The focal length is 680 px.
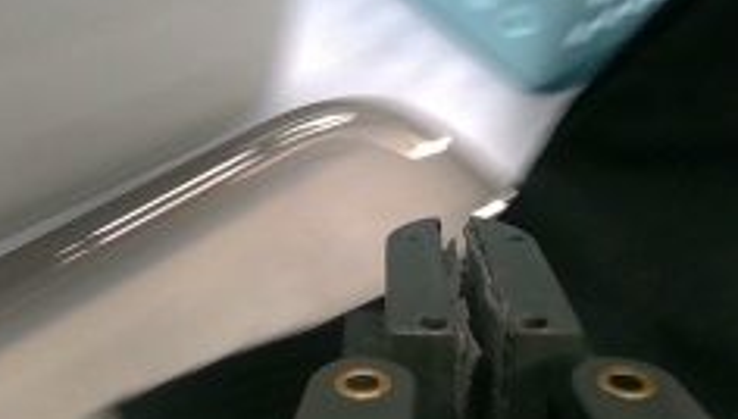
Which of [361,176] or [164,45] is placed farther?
[361,176]

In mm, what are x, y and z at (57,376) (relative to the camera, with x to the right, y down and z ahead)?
(-64, 34, 139)

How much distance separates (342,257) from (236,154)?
0.131 ft

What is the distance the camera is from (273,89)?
185 mm

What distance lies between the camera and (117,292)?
0.499 feet

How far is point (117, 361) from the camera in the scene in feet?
0.468

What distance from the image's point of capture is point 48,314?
0.146 metres

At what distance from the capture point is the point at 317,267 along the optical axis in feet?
0.540

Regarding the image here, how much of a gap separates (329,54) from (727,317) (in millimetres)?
136

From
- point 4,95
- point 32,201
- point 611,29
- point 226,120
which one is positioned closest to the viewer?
point 4,95

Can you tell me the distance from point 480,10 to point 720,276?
4.19 inches

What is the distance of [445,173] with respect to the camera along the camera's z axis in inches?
7.46

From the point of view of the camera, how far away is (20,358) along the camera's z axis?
0.458 feet

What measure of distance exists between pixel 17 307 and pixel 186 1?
2.93 inches

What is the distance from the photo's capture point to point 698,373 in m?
0.164

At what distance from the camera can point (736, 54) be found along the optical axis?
185 millimetres

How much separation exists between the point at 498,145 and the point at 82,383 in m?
0.128

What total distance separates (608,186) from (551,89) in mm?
44

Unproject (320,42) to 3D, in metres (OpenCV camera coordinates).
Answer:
(-0.015, -0.053, 0.216)

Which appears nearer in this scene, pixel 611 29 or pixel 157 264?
pixel 157 264

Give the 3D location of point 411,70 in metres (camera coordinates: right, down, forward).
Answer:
(0.013, -0.044, 0.216)

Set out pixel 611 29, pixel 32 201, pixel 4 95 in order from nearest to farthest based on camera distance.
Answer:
1. pixel 4 95
2. pixel 32 201
3. pixel 611 29

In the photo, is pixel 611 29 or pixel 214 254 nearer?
pixel 214 254
